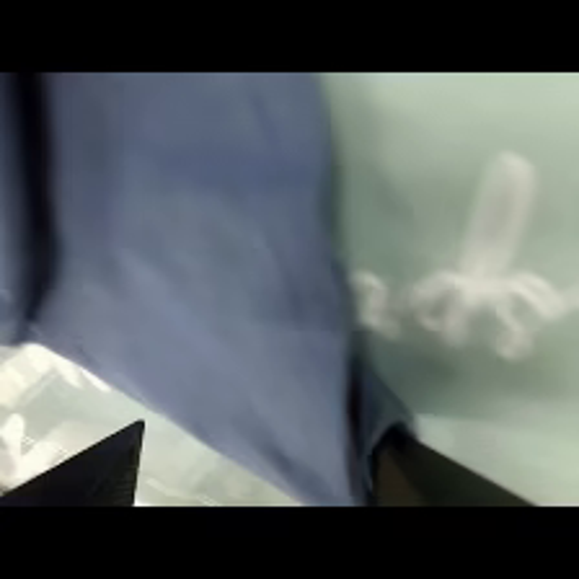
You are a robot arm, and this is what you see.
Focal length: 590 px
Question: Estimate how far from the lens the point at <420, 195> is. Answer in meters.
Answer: 0.131 m

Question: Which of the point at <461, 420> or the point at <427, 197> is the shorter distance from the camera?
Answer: the point at <427, 197>

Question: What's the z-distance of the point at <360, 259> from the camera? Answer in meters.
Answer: 0.150 m

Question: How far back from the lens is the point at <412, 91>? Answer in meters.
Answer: 0.119 m

